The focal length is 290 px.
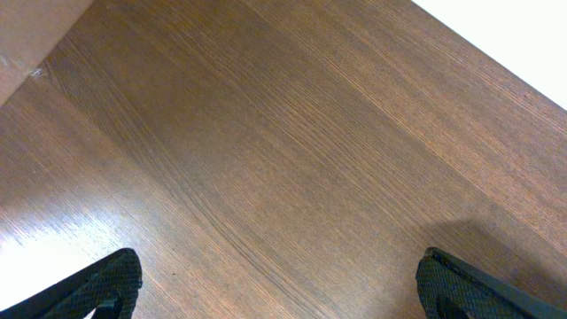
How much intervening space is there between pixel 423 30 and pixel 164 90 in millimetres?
373

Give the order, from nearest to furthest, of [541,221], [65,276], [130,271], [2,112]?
[130,271] < [541,221] < [65,276] < [2,112]

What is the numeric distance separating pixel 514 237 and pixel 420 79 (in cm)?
23.4

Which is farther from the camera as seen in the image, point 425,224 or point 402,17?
point 402,17

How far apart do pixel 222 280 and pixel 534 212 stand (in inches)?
16.10

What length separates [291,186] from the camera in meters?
0.386

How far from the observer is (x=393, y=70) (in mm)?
390

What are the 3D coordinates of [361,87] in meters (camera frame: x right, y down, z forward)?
(0.104, -0.100, 0.392)

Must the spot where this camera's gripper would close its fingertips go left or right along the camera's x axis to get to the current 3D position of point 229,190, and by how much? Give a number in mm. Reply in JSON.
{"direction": "left", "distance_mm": 76}

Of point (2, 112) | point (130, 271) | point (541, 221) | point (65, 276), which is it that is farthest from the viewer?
point (2, 112)

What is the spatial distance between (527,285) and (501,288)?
398 millimetres

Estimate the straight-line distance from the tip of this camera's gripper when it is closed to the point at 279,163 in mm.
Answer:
297

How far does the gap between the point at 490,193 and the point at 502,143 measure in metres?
0.067

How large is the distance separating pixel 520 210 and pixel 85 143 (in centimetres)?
59.9

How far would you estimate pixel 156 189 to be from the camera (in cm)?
40.2

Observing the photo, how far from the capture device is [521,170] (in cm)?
36.4

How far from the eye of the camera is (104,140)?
1.363ft

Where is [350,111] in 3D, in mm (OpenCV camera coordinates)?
(87, -67, 390)

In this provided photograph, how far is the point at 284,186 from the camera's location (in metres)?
0.387

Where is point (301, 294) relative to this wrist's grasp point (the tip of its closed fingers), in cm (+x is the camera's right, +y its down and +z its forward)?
(2.1, 14.0, 27.7)

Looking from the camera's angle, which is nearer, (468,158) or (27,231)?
(468,158)

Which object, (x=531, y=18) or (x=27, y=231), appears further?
(x=27, y=231)

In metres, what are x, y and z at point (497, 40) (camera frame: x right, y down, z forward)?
(0.282, -0.160, 0.379)

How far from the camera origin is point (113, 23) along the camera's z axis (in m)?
0.434

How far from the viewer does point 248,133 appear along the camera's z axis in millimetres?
399

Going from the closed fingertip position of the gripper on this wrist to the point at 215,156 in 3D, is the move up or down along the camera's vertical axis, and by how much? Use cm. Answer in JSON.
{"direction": "up", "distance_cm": 4.0}

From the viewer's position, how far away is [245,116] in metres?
0.401
